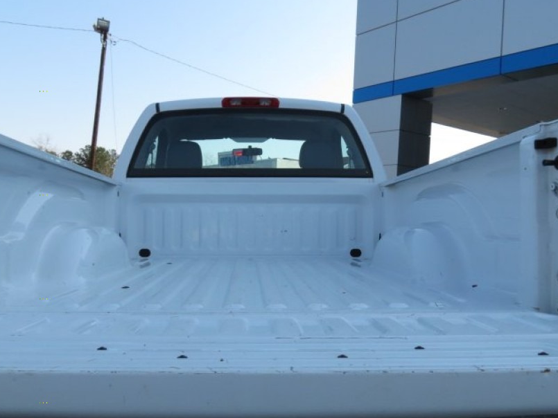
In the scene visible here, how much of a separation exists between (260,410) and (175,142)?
9.89ft

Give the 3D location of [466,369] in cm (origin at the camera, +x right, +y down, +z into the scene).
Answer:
(52, 45, 134)

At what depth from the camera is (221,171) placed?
146 inches

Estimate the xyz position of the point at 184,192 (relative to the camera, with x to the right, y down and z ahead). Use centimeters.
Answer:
(-71, -12, 352)

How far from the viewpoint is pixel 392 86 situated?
1270 cm

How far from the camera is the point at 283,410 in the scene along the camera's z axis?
1.30 metres

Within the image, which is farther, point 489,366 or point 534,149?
point 534,149

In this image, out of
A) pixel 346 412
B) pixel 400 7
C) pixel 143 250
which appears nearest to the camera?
pixel 346 412

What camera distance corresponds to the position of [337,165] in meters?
3.92

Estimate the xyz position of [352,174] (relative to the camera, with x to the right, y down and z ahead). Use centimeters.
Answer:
(57, -27, 375)

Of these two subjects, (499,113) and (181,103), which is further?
(499,113)

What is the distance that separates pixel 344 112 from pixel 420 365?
2798 millimetres

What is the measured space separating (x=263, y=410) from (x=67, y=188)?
6.33ft

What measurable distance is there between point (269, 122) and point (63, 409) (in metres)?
2.93

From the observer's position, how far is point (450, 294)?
251 cm

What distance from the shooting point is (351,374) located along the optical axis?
1308mm

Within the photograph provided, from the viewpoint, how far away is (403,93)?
12.4 meters

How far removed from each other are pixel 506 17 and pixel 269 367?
11350mm

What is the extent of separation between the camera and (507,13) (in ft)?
34.4

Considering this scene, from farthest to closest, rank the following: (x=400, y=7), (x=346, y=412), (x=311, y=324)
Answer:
(x=400, y=7)
(x=311, y=324)
(x=346, y=412)

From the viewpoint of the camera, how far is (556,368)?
138 cm

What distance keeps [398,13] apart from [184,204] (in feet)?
36.4

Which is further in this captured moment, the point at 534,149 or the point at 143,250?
the point at 143,250
